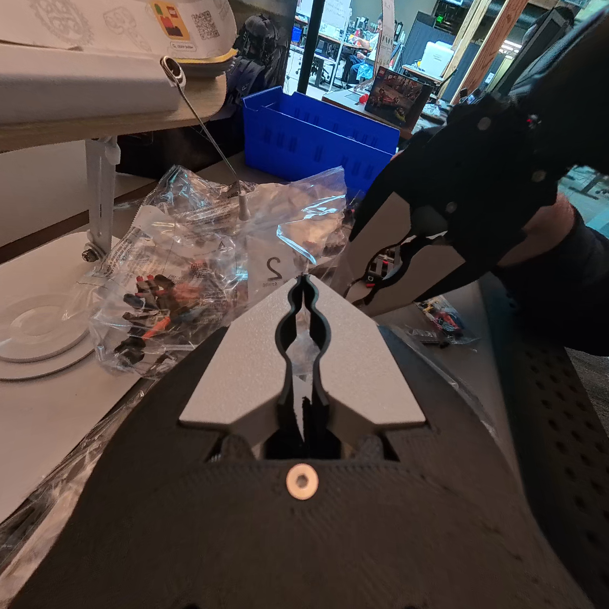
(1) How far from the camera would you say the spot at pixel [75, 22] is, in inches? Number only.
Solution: 4.2
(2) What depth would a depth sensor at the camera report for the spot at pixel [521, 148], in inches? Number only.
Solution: 5.3
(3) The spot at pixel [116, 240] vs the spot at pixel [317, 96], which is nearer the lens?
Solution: spot at pixel [116, 240]
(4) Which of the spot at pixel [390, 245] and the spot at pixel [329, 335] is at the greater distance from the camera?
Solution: spot at pixel [390, 245]
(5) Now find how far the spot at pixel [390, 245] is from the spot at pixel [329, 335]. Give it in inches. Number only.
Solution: 4.2
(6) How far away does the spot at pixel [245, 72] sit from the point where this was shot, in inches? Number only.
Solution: 17.0
